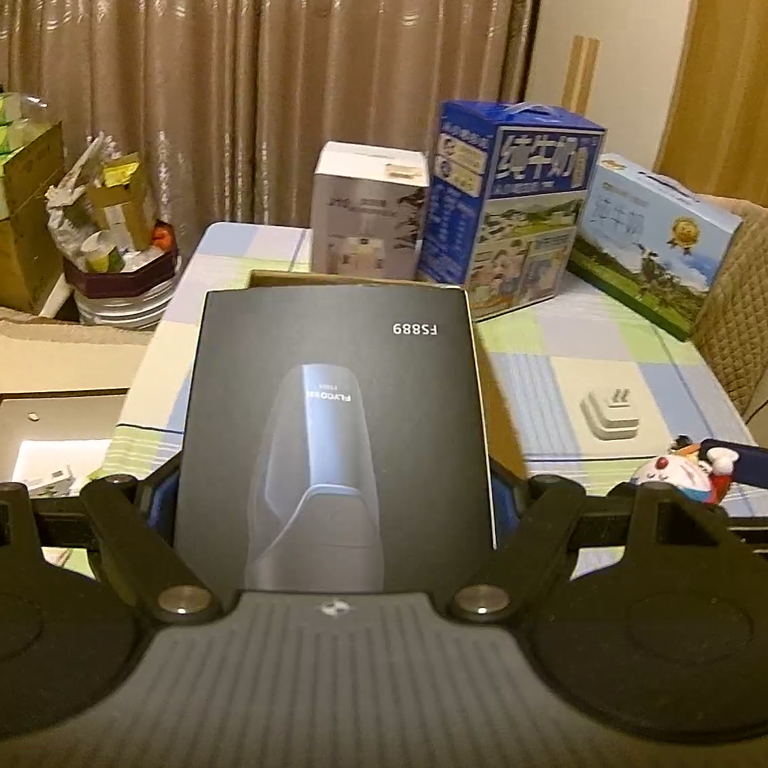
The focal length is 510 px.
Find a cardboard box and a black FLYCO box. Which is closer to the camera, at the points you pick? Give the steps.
Cardboard box: at (512, 173), depth ≈ 53.4 cm
Black FLYCO box: at (334, 457), depth ≈ 11.3 cm
Comparison: 11.3 < 53.4
Answer: black FLYCO box
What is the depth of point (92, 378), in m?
0.87
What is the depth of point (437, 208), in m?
0.60
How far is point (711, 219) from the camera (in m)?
0.58
